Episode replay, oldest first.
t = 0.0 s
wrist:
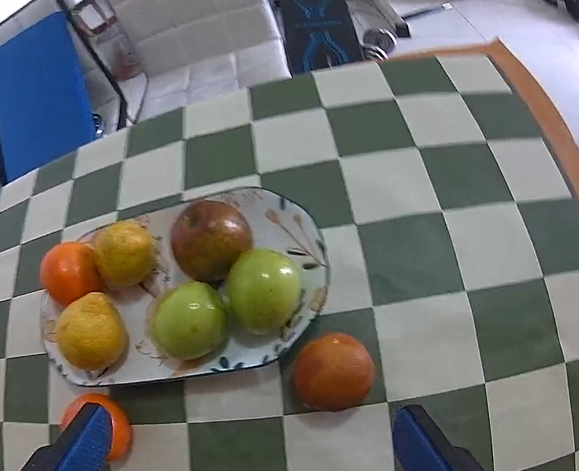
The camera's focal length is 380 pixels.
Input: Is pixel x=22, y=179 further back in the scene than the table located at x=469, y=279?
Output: yes
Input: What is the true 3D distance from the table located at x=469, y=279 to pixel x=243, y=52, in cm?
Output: 91.3 cm
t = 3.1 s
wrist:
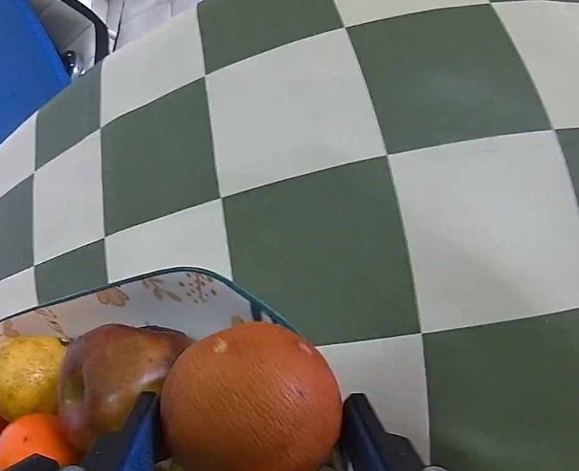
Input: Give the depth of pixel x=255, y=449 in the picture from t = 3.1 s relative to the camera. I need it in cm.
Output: 7.3 cm
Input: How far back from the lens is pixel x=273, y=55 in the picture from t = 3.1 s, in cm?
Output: 18.4 cm
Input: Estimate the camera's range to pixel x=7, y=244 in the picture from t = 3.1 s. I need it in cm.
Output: 24.6 cm
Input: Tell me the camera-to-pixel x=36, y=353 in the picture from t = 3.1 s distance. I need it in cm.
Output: 15.8 cm
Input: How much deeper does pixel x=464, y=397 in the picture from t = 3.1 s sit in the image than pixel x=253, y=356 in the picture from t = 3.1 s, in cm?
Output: 5.0 cm
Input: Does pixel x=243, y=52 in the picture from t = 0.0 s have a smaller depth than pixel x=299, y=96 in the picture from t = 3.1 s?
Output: no
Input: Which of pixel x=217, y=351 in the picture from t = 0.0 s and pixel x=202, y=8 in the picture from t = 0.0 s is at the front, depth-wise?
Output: pixel x=217, y=351 in the picture from t = 0.0 s
